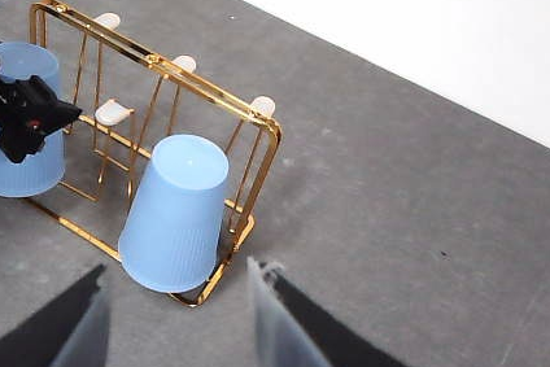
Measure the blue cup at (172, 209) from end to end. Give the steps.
Physical size ≈ 12.6 cm
Endpoints: (161, 291), (184, 134)
Apparent size = √((184 - 161)² + (291 - 134)²) = 159 px
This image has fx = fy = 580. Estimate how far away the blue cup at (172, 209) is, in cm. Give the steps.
Depth = focal length × physical size / apparent size = 580 × 12.6 / 159 = 46.0 cm
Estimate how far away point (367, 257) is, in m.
0.578
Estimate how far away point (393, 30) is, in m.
0.786
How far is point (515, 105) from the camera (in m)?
0.763
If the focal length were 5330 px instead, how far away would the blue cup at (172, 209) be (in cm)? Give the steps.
Depth = focal length × physical size / apparent size = 5330 × 12.6 / 159 = 422.4 cm
